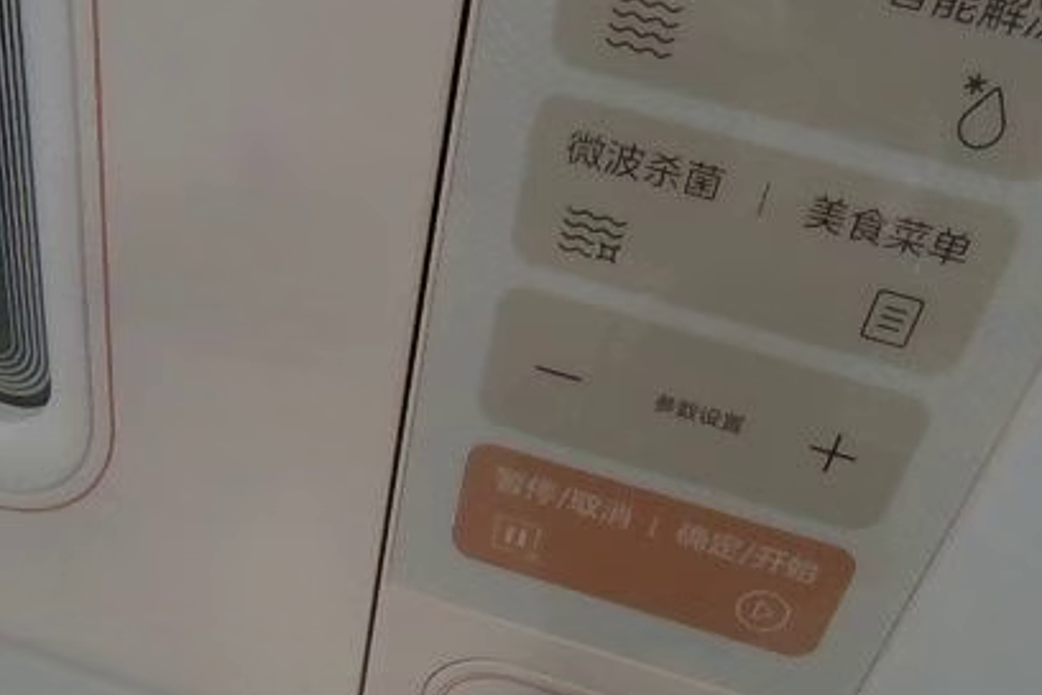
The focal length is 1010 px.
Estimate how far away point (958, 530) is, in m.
0.138
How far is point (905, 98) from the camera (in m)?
0.111
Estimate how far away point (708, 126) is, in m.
0.117
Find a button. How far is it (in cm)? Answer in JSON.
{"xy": [593, 379], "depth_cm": 13.8}
